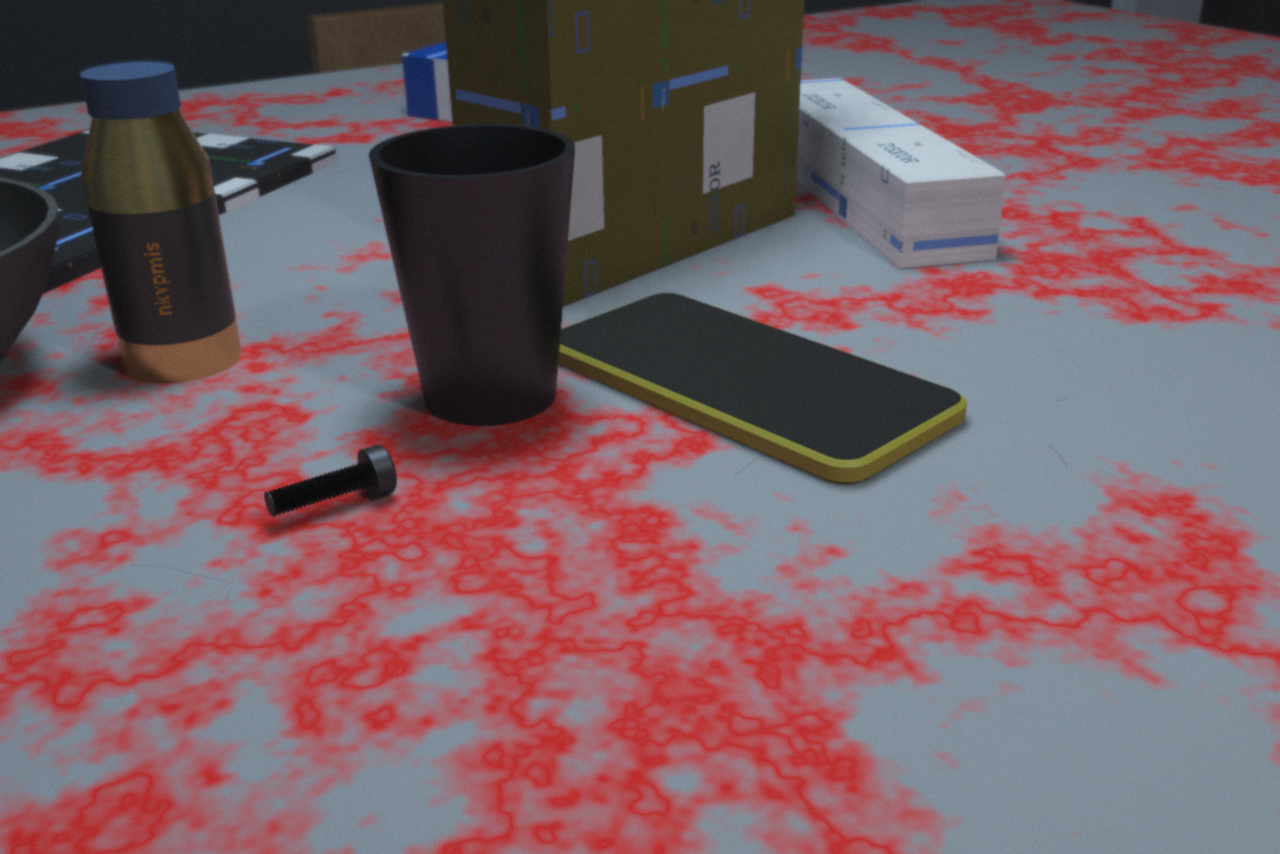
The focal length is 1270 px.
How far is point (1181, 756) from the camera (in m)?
0.279
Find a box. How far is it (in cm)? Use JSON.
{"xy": [896, 179], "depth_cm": 54.5}
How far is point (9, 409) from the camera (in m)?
0.441
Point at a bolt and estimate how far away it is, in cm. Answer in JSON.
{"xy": [338, 483], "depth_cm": 37.4}
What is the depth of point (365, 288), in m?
0.541
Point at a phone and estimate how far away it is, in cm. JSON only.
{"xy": [762, 385], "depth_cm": 43.1}
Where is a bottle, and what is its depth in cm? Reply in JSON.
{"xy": [156, 227], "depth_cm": 43.3}
